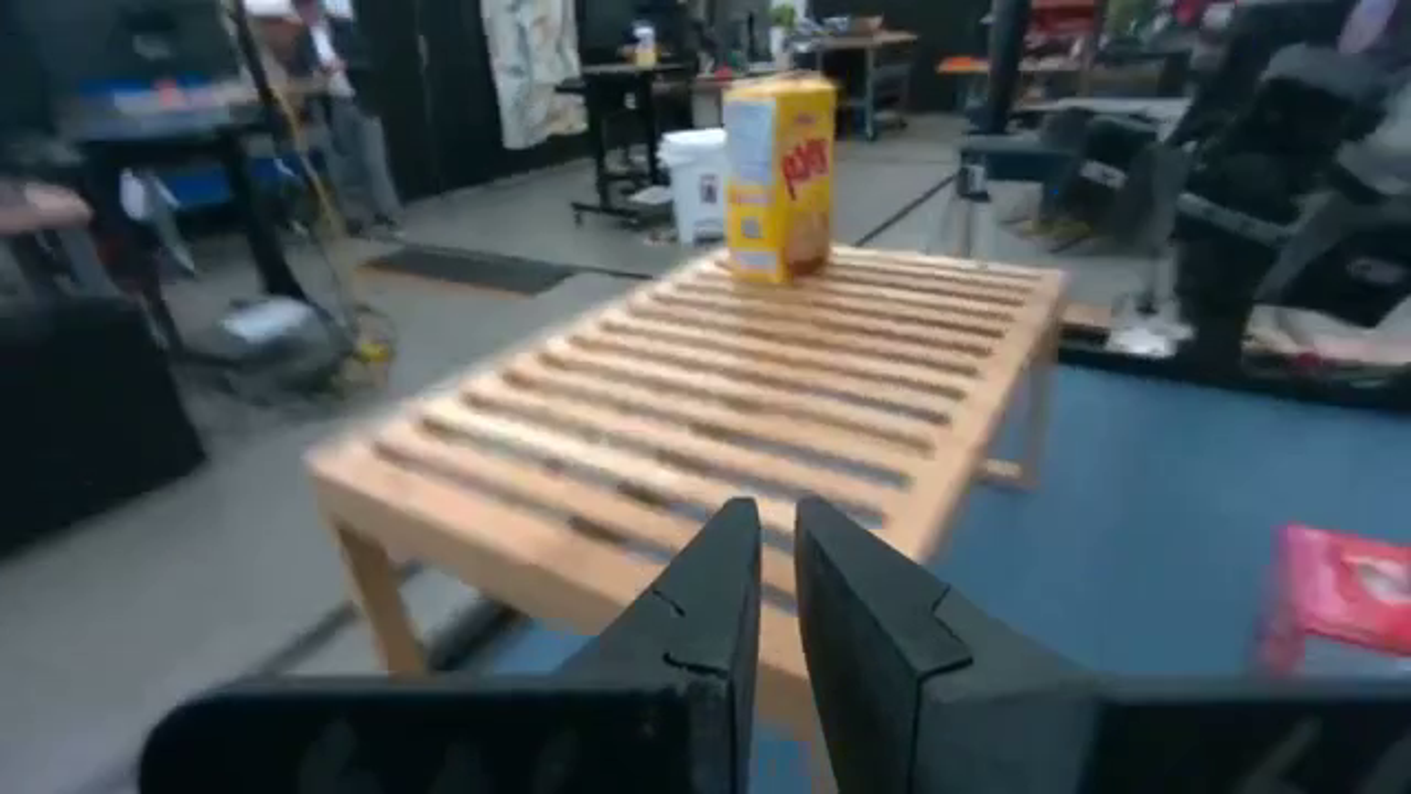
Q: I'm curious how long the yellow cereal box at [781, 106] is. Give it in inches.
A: The longest visible dimension of the yellow cereal box at [781, 106] is 4.9 inches.
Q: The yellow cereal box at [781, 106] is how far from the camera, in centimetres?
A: The distance between the lens and the yellow cereal box at [781, 106] is 42.9 centimetres.
